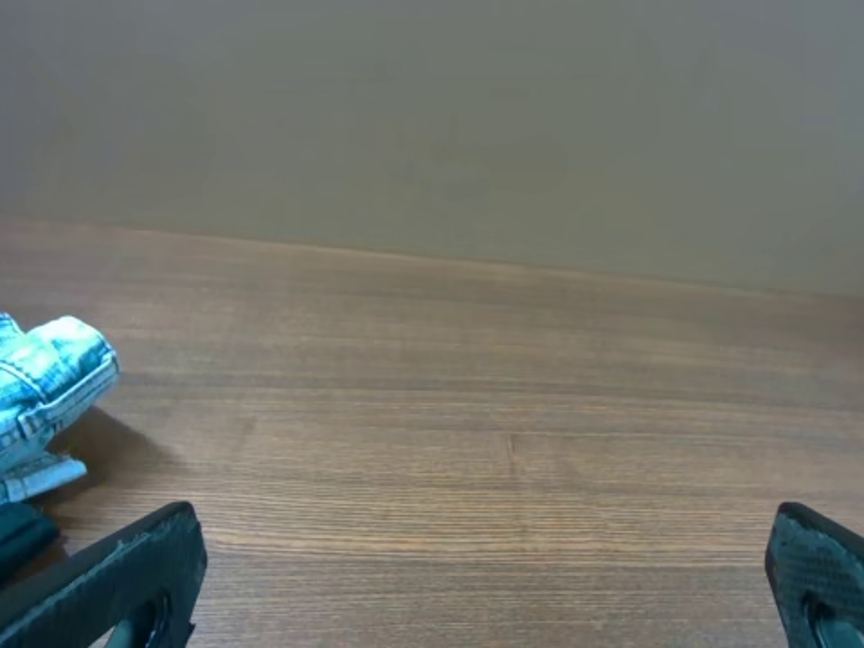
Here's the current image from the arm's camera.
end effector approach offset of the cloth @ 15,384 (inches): 6
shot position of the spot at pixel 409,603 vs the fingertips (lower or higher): lower
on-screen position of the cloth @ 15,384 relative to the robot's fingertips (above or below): above
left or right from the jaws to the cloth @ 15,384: left
